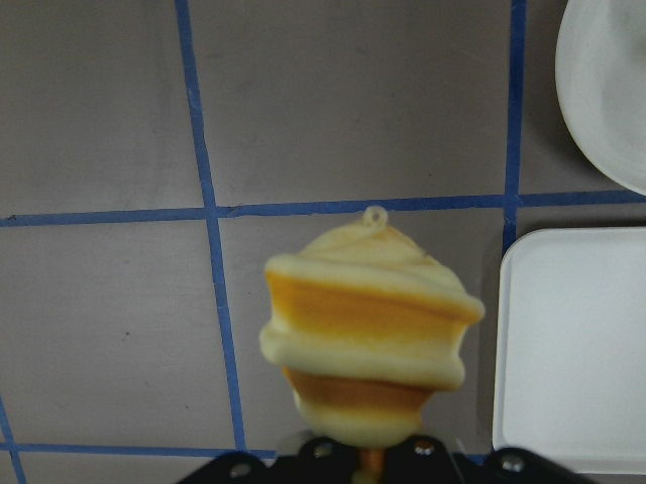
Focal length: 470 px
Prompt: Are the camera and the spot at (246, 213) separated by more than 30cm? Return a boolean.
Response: True

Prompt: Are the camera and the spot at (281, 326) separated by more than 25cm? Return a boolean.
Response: False

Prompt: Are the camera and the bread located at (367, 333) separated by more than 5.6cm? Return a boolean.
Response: True

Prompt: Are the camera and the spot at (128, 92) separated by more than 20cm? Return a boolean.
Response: True

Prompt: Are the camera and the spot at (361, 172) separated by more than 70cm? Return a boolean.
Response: False

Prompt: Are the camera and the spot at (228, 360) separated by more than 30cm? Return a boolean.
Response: True

